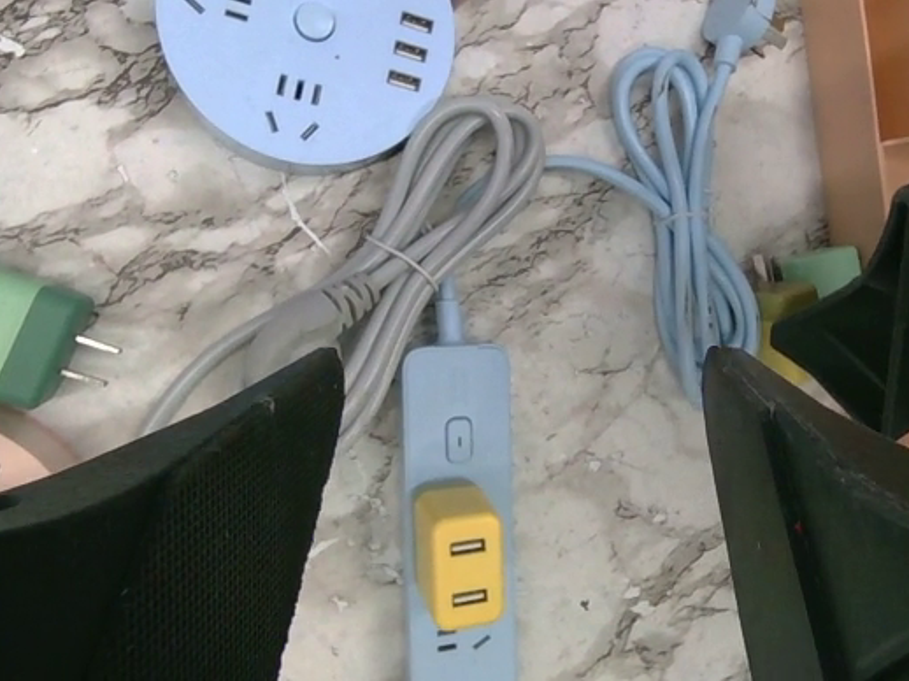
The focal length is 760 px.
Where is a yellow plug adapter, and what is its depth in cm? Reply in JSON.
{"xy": [457, 523], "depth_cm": 26.2}
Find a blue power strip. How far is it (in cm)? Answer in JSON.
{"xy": [457, 374], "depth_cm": 30.6}
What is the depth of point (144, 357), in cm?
29.0
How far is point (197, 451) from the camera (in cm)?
9.1
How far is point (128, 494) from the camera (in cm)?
7.7
